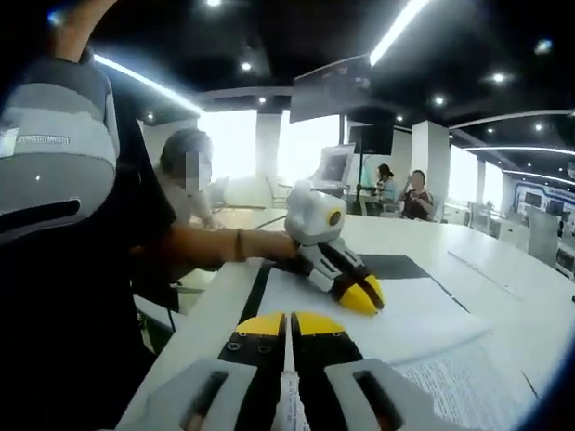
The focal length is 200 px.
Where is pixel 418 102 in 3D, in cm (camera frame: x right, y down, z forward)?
(261.6, -229.3, 278.1)

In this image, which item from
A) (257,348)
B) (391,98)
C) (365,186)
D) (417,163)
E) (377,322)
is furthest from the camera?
(417,163)

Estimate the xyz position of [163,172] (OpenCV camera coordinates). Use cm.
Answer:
(-50.3, -17.9, 67.0)

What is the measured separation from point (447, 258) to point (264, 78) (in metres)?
3.80

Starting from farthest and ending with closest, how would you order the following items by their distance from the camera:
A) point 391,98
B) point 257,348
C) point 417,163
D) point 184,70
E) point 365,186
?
point 417,163 > point 391,98 > point 184,70 > point 365,186 > point 257,348

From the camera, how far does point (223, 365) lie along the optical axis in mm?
50

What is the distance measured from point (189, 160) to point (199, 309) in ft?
2.05

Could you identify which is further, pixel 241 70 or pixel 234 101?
pixel 234 101

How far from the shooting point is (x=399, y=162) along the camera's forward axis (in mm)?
4207

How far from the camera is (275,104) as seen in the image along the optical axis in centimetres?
399.4

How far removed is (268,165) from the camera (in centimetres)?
453.2

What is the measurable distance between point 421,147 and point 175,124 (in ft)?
20.39

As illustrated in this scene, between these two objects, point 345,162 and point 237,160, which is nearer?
point 345,162

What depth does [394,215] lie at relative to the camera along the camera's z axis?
2351mm

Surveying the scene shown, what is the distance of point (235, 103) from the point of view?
3950 millimetres

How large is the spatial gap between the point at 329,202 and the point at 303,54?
313.2 centimetres

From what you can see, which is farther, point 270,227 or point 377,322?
point 270,227

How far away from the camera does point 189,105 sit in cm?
349.3

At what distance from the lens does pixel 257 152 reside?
4486 mm

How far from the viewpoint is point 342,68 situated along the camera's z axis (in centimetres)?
80.1

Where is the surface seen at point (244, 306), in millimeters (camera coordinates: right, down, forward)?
(-52, 109, 215)

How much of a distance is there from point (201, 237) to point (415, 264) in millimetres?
436

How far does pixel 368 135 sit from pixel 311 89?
3.930 feet
